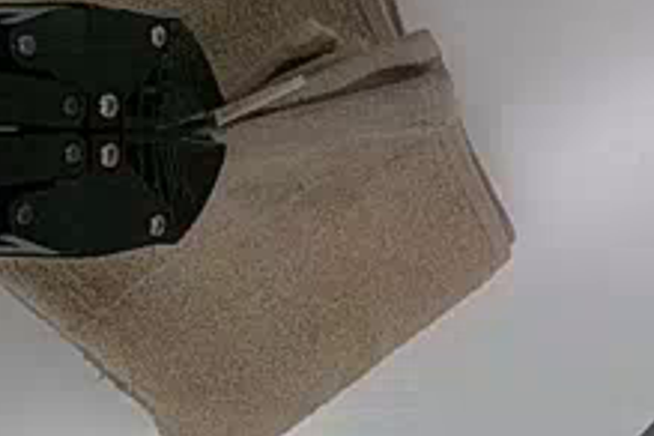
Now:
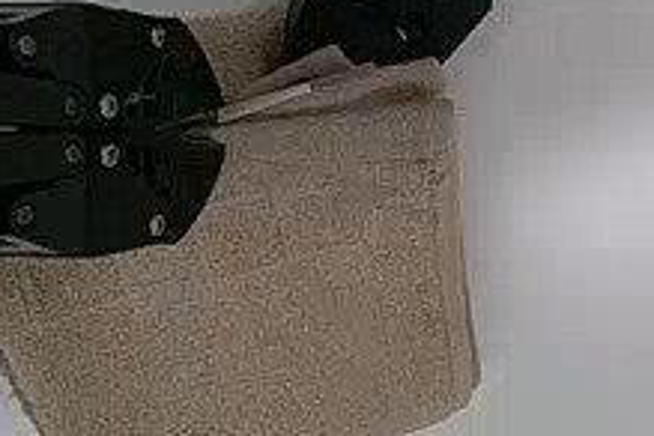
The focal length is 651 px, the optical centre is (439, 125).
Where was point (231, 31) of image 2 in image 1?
out of view
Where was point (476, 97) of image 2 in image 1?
out of view
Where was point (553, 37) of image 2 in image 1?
out of view
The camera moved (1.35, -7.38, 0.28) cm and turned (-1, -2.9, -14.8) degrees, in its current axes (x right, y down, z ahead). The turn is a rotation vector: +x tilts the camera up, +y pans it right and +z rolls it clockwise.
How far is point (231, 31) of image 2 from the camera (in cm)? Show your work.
Match in image 1: out of view, so can't triangulate
Depth ≈ 24.8 cm
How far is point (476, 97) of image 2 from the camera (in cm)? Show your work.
Match in image 1: out of view, so can't triangulate
Depth ≈ 29.7 cm
